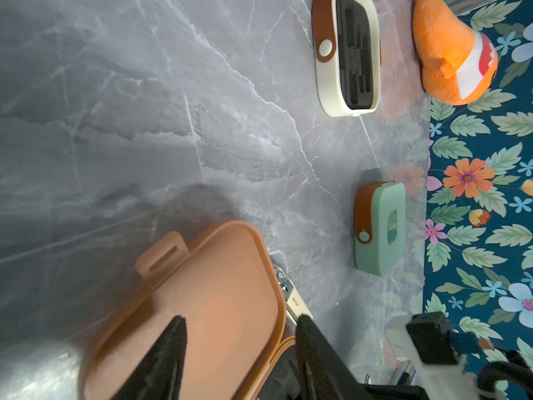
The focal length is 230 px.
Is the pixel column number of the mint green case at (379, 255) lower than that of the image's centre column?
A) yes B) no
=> B) no
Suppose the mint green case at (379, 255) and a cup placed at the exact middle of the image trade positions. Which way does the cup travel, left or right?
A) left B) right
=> B) right
